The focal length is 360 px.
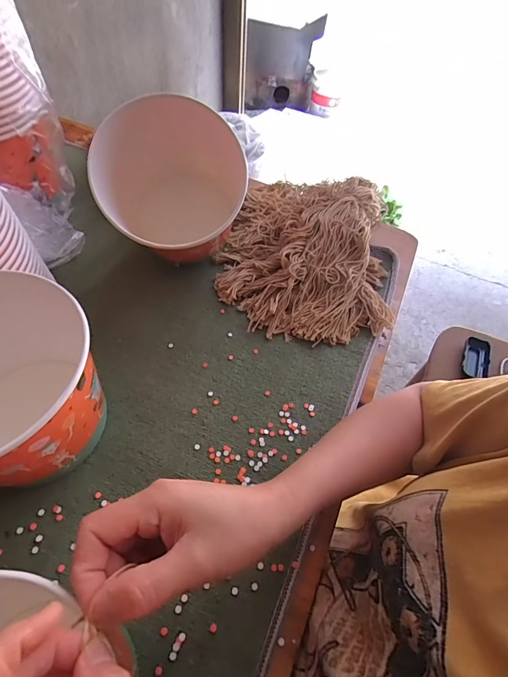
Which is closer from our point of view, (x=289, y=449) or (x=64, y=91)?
(x=289, y=449)

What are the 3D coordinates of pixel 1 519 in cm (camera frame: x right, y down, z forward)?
(-22.6, 16.3, 32.6)

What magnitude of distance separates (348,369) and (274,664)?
28.4 cm

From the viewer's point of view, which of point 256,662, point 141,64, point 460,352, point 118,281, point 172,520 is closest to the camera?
point 172,520

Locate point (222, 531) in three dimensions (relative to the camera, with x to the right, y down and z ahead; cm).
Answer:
(-1.8, 11.1, 20.9)

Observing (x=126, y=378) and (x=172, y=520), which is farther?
(x=126, y=378)

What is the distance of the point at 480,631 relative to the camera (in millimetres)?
183

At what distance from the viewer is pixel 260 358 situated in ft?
1.427

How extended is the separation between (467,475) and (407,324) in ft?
3.993

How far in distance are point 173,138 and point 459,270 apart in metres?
1.486

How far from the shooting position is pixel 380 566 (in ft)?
0.836

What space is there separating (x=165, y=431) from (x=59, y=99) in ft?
3.028

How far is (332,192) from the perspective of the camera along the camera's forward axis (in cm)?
50.5

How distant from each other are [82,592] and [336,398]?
298mm

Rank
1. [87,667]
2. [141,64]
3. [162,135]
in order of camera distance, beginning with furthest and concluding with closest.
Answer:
[141,64] > [162,135] > [87,667]

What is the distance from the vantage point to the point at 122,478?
352 mm

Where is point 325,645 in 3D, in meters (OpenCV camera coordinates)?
(0.053, 0.227, 0.269)

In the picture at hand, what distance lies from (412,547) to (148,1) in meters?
1.372

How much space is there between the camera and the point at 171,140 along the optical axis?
43.3 cm

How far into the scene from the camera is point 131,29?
3.282 feet

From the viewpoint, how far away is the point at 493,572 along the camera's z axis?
19.4 centimetres

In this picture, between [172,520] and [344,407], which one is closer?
[172,520]

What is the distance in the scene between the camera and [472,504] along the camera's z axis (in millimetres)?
219
